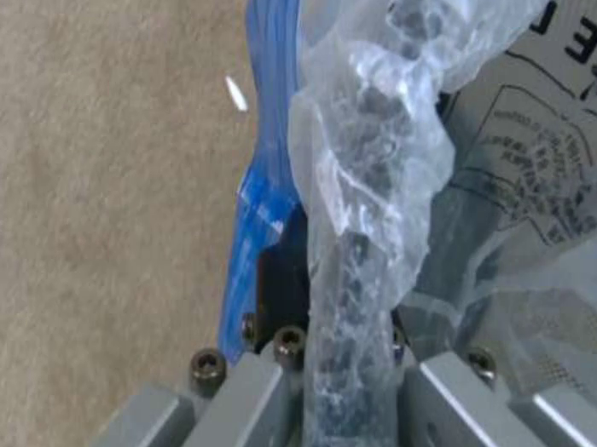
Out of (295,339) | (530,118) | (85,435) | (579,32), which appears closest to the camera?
(295,339)

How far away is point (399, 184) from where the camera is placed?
3.58 inches

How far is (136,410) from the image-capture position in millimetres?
80

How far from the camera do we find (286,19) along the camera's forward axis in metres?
0.14

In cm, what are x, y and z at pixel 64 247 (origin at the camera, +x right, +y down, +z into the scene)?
(-21.8, 1.7, 37.3)

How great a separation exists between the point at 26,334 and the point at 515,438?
0.42 metres

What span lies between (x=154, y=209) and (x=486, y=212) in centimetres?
27.6

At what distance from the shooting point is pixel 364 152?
90mm

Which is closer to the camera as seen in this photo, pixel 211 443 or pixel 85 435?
pixel 211 443

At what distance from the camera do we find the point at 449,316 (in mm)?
292

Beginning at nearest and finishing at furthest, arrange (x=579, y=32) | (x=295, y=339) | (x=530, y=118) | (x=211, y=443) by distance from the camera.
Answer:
(x=211, y=443)
(x=295, y=339)
(x=579, y=32)
(x=530, y=118)

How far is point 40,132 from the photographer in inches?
14.83

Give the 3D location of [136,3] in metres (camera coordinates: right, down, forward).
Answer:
(-0.153, -0.156, 0.388)

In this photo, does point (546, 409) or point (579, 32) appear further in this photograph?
point (579, 32)

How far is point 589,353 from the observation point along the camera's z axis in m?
0.24

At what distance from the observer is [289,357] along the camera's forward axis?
4.13 inches

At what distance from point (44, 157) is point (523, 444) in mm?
417

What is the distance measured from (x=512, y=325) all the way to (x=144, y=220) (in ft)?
1.00

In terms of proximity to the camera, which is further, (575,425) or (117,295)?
(117,295)

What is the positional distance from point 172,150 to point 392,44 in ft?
1.06

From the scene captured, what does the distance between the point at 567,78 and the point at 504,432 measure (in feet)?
0.63

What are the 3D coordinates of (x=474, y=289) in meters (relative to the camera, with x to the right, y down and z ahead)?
(0.121, 0.035, 0.293)

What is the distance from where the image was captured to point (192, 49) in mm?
389
